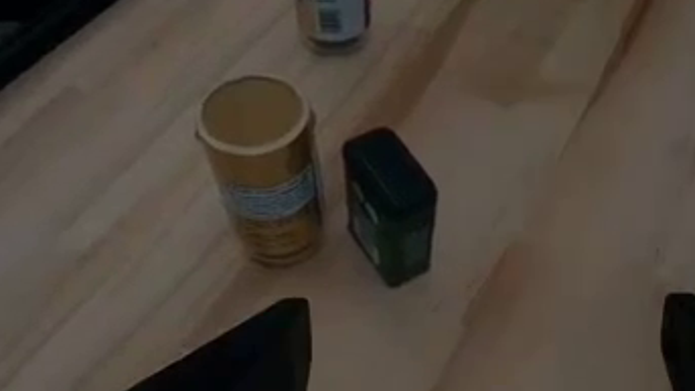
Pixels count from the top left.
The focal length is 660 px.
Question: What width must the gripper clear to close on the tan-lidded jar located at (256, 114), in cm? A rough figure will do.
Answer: 5 cm

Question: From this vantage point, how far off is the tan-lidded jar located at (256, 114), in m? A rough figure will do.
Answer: 0.34 m

